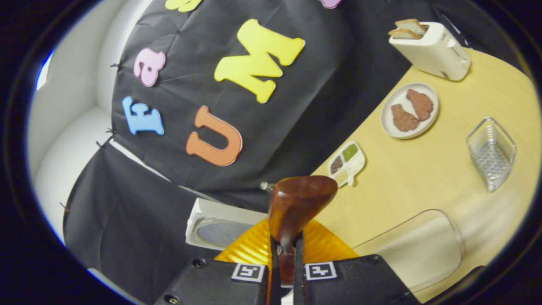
Question: Compared with the spot at (364, 140), is the spot at (198, 170) closer to the camera?
Answer: no

Question: Compared with the spot at (298, 278), is the spot at (334, 84) closer to the camera?
Answer: no

Question: Compared with the spot at (262, 171), is the spot at (209, 44) closer to the camera?
Answer: yes

Question: From the camera, how far is the spot at (387, 87)? In m, please. Just the number.
Answer: 0.590

Question: If I drew a straight line from the spot at (334, 84) to the spot at (198, 170), how long would it be? In m, please. Just the number.
Answer: 0.883

Question: Could you tell me how far apart the spot at (209, 44) and the spot at (364, 140) really are? In m, please. Just the number.
Answer: 0.817

